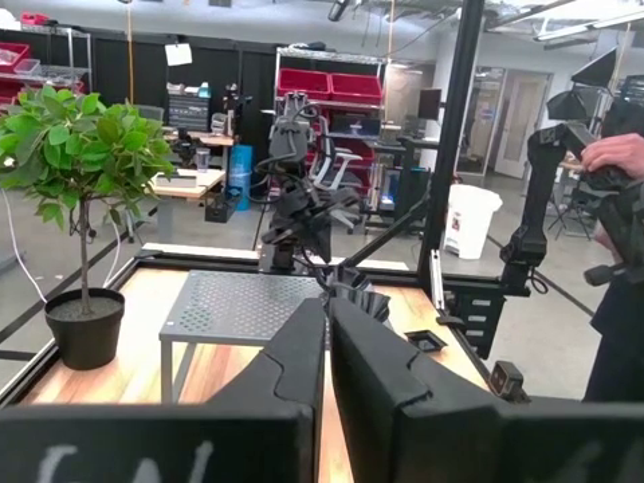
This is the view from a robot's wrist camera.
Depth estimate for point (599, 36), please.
Point (599, 36) sits about 510.4 centimeters away.
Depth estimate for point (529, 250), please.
Point (529, 250) sits about 112.8 centimeters away.
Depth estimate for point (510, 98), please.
Point (510, 98) sits about 518.5 centimeters away.
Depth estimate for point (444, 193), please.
Point (444, 193) sits about 107.2 centimeters away.
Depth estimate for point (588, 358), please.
Point (588, 358) sits about 263.6 centimeters away.
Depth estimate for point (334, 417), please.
Point (334, 417) sits about 64.6 centimeters away.
